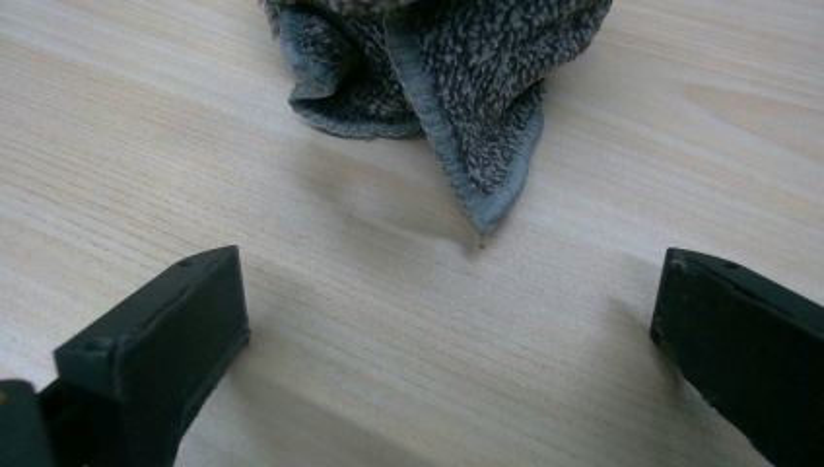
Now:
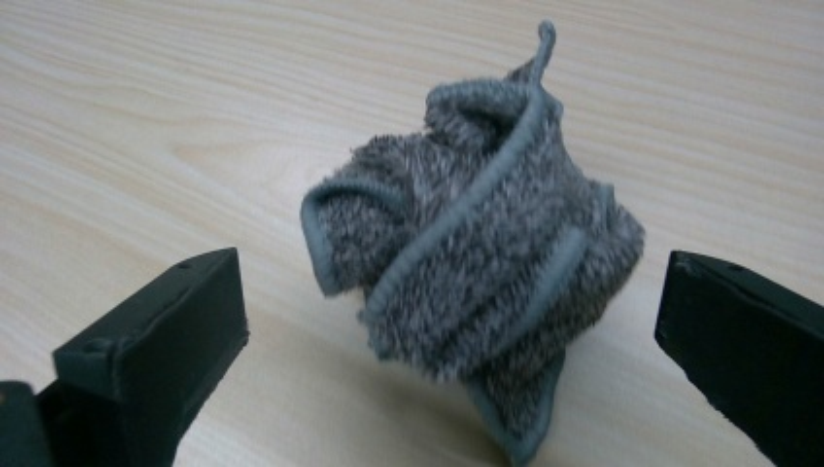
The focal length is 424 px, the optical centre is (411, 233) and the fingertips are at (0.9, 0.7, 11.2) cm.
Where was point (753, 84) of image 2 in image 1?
out of view
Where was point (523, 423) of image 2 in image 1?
[491, 178]
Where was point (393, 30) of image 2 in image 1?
out of view
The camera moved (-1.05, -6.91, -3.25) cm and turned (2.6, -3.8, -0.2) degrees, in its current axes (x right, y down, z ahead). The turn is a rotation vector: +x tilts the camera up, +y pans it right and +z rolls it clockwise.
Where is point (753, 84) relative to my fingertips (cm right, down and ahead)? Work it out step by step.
In image 1: out of view, so can't triangulate
Depth by eye ≈ 21.6 cm
Right of the camera ≈ 17.6 cm
Down from the camera ≈ -7.6 cm
Offset = (right, down, depth) - fingertips = (17.6, -7.6, 21.6) - (0.9, 0.7, 11.2) = (16.7, -8.3, 10.4) cm
Between the fingers? no
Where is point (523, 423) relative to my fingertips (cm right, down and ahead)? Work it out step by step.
In image 1: (491, 178)
Lens distortion: small
Corrected for the turn = (491, 178) rotated by (-2.6, 3.8, 0.2) degrees = (520, 197)
Shift in y = 197 - 423 = -226 px
Pixels from centre = 197 - 233 = -36 px
Depth = (focal length · move down - pixels from centre · move ahead) / shift = (424 · (-6.91) - (-36) · (-3.25)) / (-226) = (-2929.84 - 117) / (-226) = -3046.84 / (-226) = 13.5 cm
Right of the camera = (x - centre x) · depth / focal length = (523 - 411) · 13.5 / 424 = 3.6 cm
Down from the camera = (y - centre y) · depth / focal length = (423 - 233) · 13.5 / 424 = 6.0 cm
Offset = (right, down, depth) - fingertips = (3.6, 6.0, 13.5) - (0.9, 0.7, 11.2) = (2.7, 5.3, 2.3) cm
Between the fingers? no
